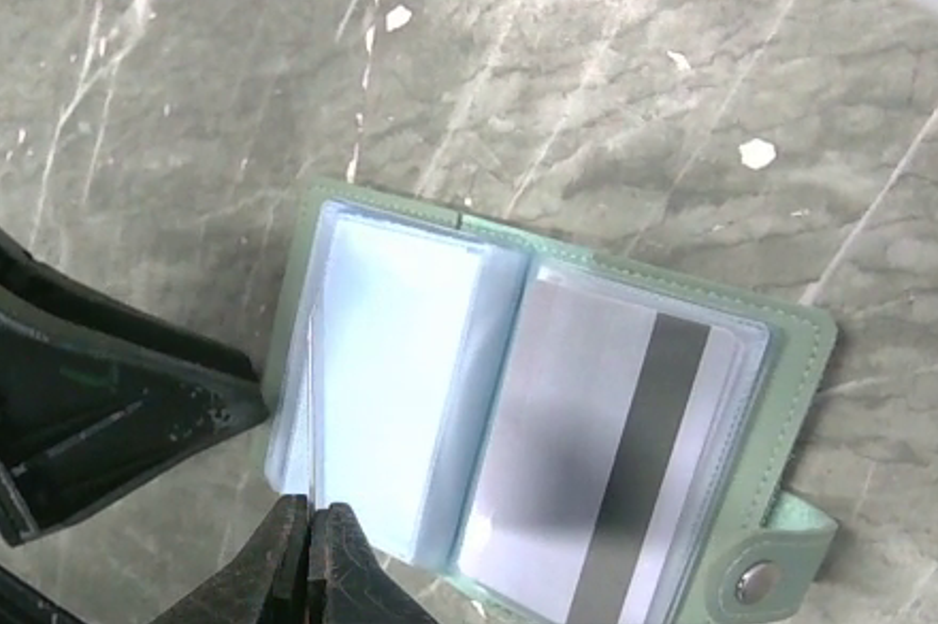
measured depth of the card holder at (557, 422):
0.216 m
distance between the dark grey rectangle at (676, 350) and the card holder at (557, 422):
0.035 m
width of the card holder at (557, 422) in scene:
0.096 m
